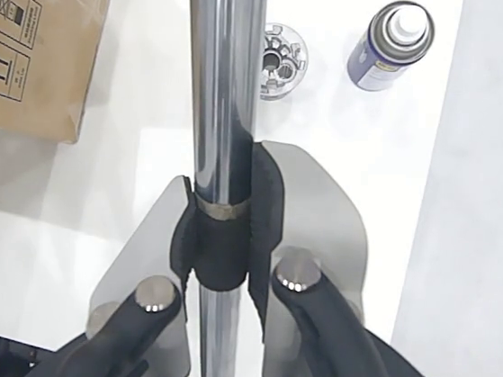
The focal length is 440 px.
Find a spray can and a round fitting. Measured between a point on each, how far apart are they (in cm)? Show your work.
Spray can: at (399, 36), depth ≈ 28.7 cm
Round fitting: at (286, 56), depth ≈ 34.5 cm
Gap in the image plane ≈ 7.0 cm
Depth gap = 34.5 − 28.7 = 5.8 cm
Distance = √(gap in the image plane² + depth gap²) = √(7.0² + 5.8²) = 9.1 cm
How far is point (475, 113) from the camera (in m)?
0.965
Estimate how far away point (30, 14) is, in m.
0.302
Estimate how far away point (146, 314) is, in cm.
8.4
